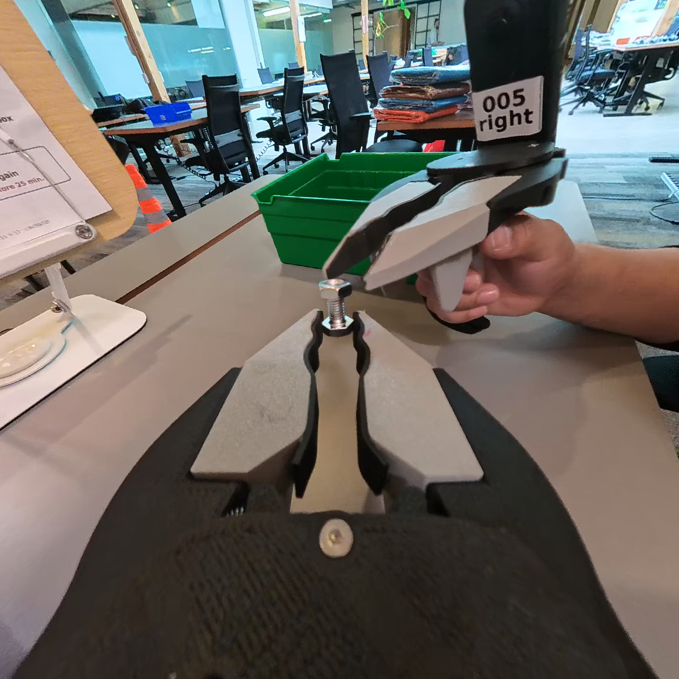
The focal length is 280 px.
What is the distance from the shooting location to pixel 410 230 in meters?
0.122

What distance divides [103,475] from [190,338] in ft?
0.498

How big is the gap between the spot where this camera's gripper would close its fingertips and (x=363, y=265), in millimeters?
236

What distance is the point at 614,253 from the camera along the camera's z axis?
0.223m

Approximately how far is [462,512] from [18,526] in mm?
303

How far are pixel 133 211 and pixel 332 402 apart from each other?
28.8cm

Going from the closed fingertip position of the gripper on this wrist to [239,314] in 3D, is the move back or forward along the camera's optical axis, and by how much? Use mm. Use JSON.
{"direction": "forward", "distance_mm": 202}

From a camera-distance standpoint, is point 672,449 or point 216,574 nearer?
point 216,574

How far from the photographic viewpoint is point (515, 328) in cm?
29.2

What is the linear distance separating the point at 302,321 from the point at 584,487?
212mm

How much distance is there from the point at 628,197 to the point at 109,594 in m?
3.433

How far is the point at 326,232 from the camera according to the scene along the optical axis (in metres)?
0.360

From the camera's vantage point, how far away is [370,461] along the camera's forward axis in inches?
2.86

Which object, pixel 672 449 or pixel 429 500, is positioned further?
pixel 672 449

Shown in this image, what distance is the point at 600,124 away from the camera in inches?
157.17

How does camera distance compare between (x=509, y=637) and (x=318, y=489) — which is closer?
(x=509, y=637)

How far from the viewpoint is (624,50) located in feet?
12.041

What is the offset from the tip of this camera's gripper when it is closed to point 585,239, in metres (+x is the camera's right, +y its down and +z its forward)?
(0.351, -0.127, 0.254)

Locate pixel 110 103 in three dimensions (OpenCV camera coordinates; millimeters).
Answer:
(-2888, -2973, 3588)

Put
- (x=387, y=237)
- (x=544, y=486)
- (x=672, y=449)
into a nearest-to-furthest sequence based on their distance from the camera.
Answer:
(x=544, y=486)
(x=387, y=237)
(x=672, y=449)

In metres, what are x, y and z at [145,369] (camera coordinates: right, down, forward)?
(-0.204, 0.031, 0.300)

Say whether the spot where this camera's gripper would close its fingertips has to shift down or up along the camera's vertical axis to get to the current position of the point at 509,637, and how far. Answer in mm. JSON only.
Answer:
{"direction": "down", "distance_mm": 56}

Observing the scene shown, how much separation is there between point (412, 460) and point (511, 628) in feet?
0.099

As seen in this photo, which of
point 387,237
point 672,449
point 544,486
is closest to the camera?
point 544,486

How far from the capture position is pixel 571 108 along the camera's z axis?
4785 mm

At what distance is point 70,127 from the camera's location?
25.4 centimetres

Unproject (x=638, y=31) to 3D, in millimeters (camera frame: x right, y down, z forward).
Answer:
(4336, -4469, 4131)
